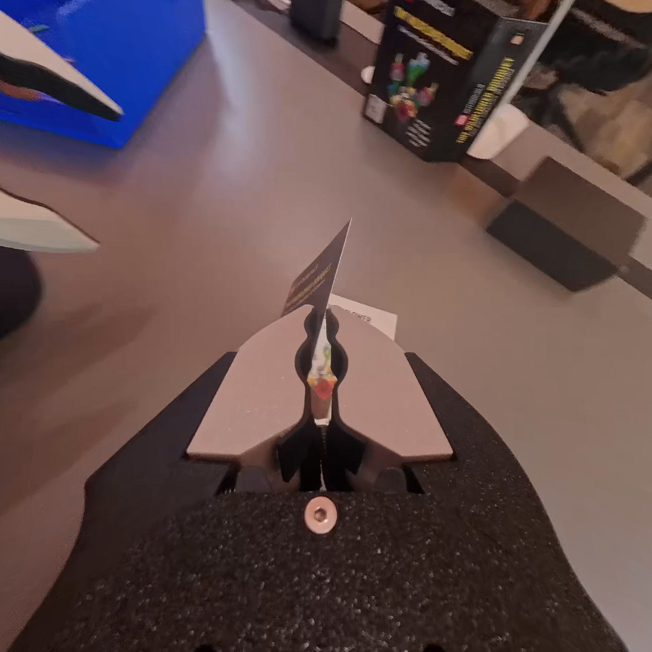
Prompt: What's the camera's distance to the surface at (x=178, y=131)? In m, please. Roughly is fine.
Response: about 0.31 m

Prompt: quick check: the surface at (x=298, y=569) or the surface at (x=607, y=62) closer to cam?
Response: the surface at (x=298, y=569)

Prompt: Estimate how far from the lens the surface at (x=345, y=397) is. In m, please. Roughly is fine.
Response: about 0.08 m

Prompt: How far is the surface at (x=616, y=323) from me, looking through this camera? In m, please. Roughly is fine.
Response: about 0.29 m

